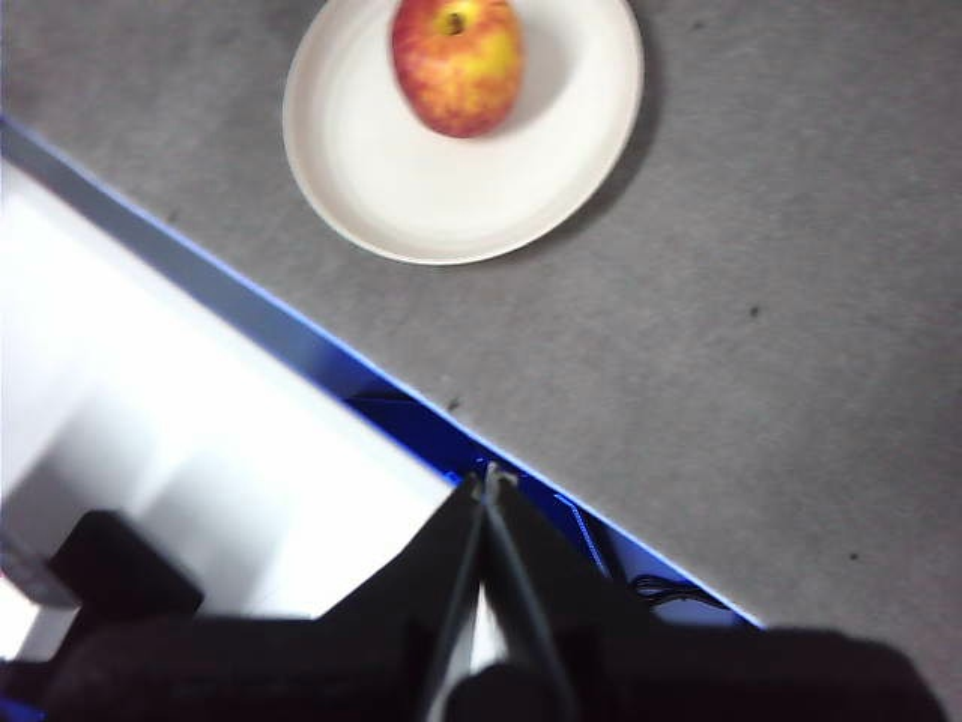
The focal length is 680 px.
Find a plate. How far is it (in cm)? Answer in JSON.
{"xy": [391, 181], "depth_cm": 39.4}
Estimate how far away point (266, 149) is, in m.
0.419
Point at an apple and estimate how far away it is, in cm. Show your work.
Location: (459, 63)
Edge pixels: (394, 69), (522, 69)
Span in pixels = 522 - 394 = 128 px
Actual span ≈ 6.5 cm
Depth = focal length × actual span / span in pixels = 680 × 6.5 / 128 = 34.5 cm
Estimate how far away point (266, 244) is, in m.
0.407
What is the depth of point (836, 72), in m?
0.356
